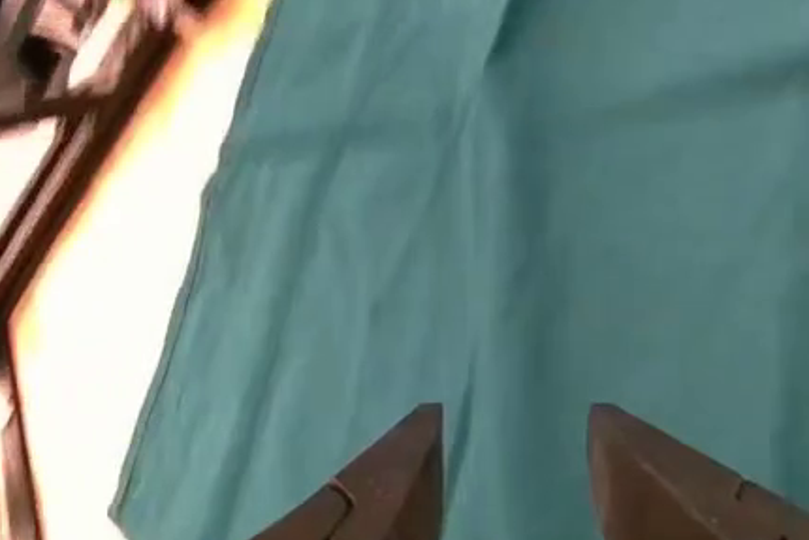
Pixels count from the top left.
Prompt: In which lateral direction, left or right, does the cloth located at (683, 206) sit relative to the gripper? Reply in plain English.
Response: To grasp the cloth located at (683, 206), the jaws have to slide right.

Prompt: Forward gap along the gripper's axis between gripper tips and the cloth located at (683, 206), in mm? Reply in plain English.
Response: In the pointing direction, the distance still to close between the jaws and the cloth located at (683, 206) is 102 mm.

